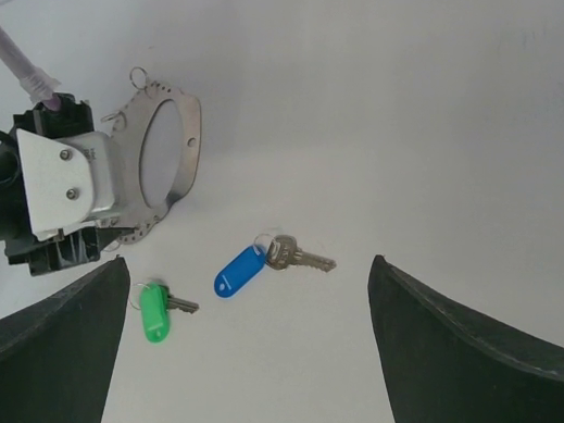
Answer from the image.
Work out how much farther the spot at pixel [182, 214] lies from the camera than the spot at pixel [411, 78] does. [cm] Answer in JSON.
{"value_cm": 5.6}
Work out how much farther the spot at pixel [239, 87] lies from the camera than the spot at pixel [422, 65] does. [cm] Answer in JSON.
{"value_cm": 7.7}
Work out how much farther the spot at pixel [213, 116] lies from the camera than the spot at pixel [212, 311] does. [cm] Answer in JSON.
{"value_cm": 6.9}
